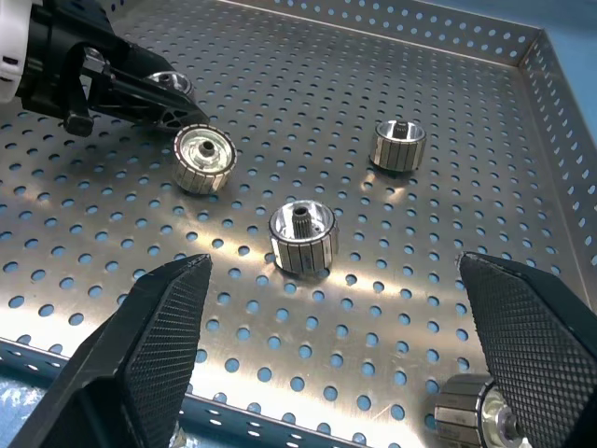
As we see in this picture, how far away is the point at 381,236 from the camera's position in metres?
0.226

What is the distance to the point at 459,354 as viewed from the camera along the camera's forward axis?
0.182m

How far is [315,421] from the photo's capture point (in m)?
0.157

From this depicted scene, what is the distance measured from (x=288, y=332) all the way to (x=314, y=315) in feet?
0.053

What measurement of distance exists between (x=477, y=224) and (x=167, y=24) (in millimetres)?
339

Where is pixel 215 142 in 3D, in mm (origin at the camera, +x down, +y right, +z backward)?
(-50, -48, -229)

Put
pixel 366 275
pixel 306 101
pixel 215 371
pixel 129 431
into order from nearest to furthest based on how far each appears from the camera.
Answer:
1. pixel 129 431
2. pixel 215 371
3. pixel 366 275
4. pixel 306 101

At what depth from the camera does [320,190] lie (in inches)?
9.77

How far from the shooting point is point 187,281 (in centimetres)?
8.6

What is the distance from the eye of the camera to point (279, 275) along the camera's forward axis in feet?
0.657

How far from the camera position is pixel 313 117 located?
0.973ft

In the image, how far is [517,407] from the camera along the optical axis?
0.255 feet

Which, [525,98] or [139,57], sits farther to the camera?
[525,98]

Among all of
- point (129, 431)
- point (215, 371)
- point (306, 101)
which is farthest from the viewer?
point (306, 101)

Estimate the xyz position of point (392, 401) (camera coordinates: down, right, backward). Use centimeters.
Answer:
(8.0, 4.4, -16.5)

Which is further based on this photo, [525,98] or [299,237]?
[525,98]

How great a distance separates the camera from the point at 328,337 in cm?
18.0

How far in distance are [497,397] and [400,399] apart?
0.042 meters

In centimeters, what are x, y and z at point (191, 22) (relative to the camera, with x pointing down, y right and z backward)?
(-20.3, -10.4, -37.2)

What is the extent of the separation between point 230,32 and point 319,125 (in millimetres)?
163

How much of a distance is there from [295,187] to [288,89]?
118 millimetres

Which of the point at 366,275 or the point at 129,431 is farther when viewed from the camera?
the point at 366,275

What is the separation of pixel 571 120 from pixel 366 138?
15.1cm
